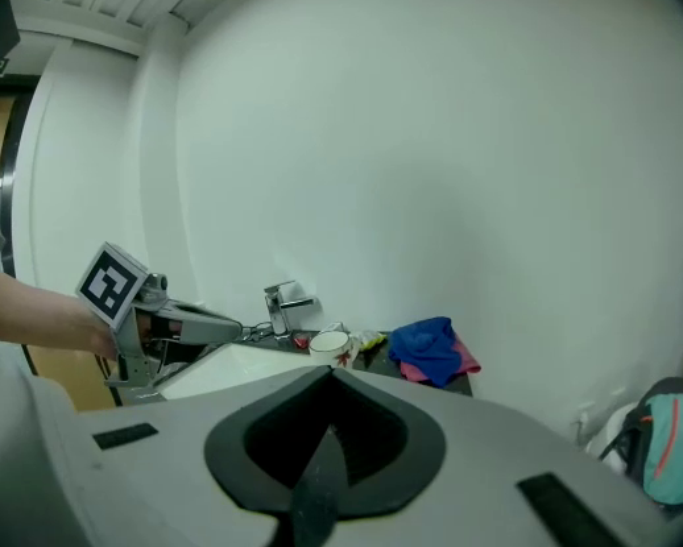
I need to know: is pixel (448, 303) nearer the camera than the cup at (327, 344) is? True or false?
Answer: false
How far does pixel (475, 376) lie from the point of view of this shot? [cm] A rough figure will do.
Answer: 49 centimeters
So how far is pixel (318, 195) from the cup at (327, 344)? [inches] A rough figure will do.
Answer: 15 inches
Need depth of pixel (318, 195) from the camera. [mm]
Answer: 531 millimeters
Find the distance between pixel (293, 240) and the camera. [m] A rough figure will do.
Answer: 0.59 meters
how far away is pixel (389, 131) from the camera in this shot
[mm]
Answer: 436 millimeters
